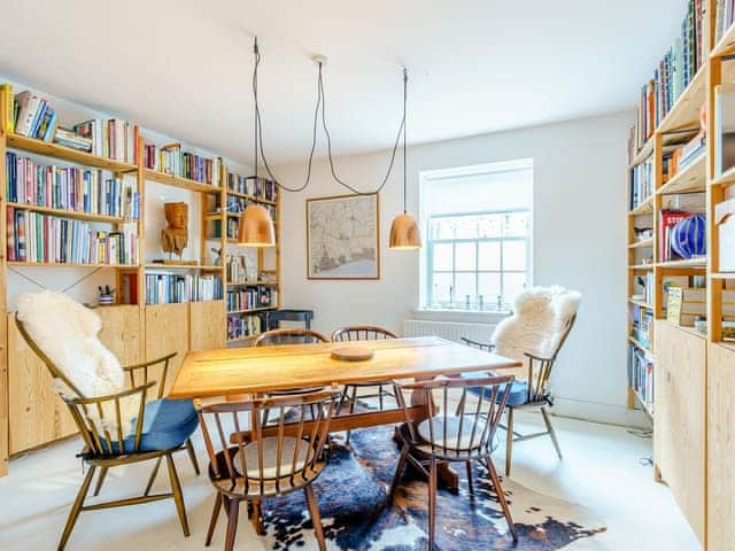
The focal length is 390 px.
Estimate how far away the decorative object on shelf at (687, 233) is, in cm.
190.8
